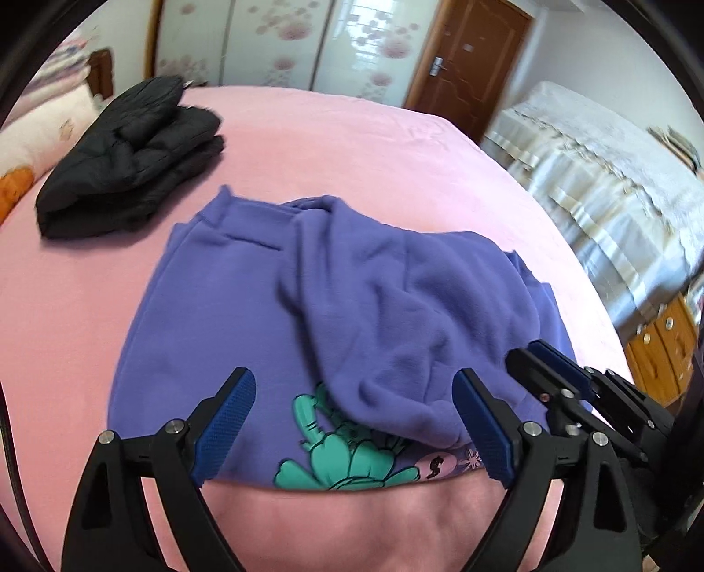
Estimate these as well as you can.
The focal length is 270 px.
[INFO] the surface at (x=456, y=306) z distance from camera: 215 mm
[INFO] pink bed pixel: (x=396, y=145)
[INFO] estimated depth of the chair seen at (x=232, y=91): No chair in view
